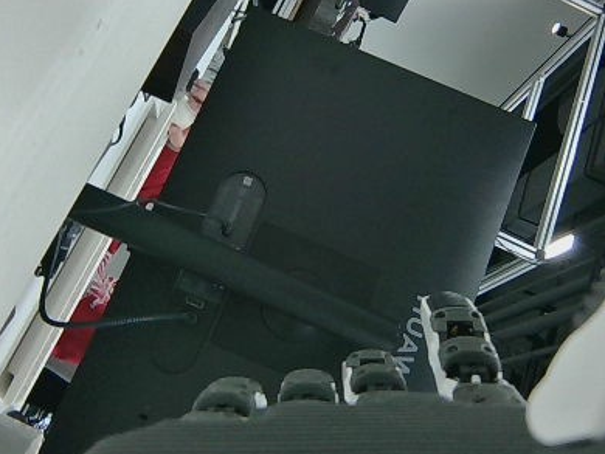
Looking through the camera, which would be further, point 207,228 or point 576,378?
point 207,228

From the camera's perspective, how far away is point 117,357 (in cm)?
63.7

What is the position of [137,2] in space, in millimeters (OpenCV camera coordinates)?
(-90, -123, 390)

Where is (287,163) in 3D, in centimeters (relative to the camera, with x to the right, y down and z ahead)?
(-1.4, -6.0, 68.1)

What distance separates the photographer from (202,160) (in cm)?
67.6

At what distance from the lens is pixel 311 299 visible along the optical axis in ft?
1.899

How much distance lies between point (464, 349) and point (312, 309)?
38.3 cm

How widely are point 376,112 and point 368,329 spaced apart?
0.751ft

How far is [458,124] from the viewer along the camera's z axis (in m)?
0.708

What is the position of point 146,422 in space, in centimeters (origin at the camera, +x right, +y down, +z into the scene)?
(-13.4, 16.8, 62.7)

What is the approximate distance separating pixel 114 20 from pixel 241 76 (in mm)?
336

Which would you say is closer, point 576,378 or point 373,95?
point 576,378

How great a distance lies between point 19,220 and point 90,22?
108 mm

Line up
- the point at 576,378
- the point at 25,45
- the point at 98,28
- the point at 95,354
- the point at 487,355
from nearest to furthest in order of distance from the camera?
1. the point at 576,378
2. the point at 487,355
3. the point at 25,45
4. the point at 98,28
5. the point at 95,354

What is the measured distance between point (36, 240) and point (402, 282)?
1.165 feet

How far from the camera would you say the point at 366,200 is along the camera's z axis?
0.680 m

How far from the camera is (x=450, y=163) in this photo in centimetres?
69.7

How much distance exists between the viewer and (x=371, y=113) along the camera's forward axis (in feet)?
2.297

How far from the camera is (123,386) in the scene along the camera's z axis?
63.3cm

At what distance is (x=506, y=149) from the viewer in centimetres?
70.9

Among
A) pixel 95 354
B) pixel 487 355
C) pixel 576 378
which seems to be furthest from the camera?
pixel 95 354

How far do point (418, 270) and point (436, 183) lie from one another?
0.087 meters

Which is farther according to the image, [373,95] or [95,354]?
[373,95]
